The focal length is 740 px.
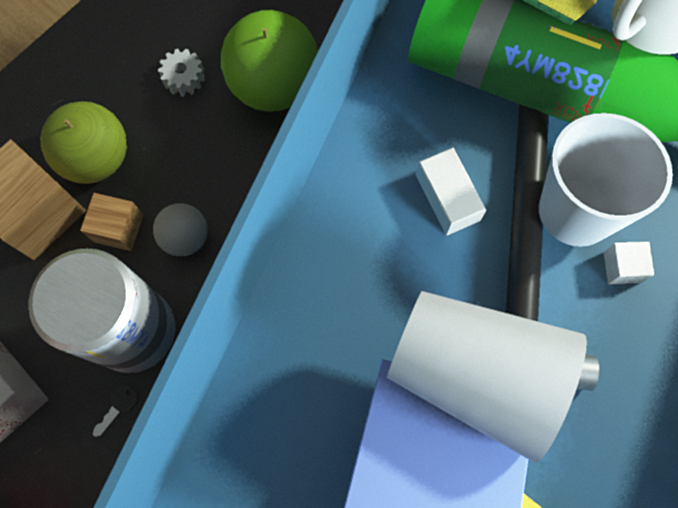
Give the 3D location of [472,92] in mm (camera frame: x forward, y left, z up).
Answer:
(625, -113, 137)

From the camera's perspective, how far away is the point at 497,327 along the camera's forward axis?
1.491 feet

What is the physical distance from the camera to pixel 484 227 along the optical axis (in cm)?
59.3

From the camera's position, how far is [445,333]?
17.81 inches

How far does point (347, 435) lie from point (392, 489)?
8.0 cm

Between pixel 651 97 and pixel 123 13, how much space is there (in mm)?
445

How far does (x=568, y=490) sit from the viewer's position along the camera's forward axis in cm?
53.9

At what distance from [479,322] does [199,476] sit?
0.242 m

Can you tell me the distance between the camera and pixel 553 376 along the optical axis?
0.433 meters

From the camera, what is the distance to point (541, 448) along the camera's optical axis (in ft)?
1.443

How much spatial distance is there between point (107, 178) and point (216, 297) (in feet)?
0.638

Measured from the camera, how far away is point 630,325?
57.1 centimetres

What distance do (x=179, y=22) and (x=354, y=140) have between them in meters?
0.191

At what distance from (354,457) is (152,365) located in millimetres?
167

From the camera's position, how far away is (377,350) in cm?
56.8

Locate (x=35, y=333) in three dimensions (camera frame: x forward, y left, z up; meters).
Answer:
(0.578, 0.236, -0.062)

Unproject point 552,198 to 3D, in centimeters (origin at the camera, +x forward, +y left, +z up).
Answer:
(52.0, -15.1, 4.0)

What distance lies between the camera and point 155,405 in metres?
0.445
